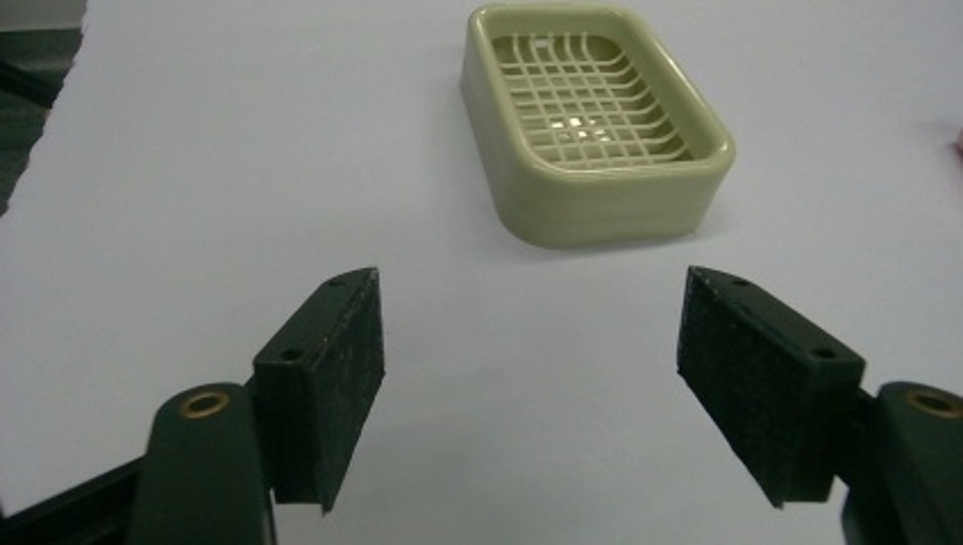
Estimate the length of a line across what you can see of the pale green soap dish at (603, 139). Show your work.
Actual span ≈ 9.2 cm
Edge pixels: (476, 132), (708, 106)
Apparent span = sqrt((708 - 476)^2 + (132 - 106)^2) = 233 px
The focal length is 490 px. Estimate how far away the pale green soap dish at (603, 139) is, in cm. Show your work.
Distance from the camera = focal length * actual span / apparent span = 490 * 9.2 / 233 = 19.3 cm
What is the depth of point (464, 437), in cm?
14.0
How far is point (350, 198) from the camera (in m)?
0.192
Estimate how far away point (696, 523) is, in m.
0.131
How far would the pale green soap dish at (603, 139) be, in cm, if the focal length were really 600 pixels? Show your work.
Distance from the camera = focal length * actual span / apparent span = 600 * 9.2 / 233 = 23.7 cm
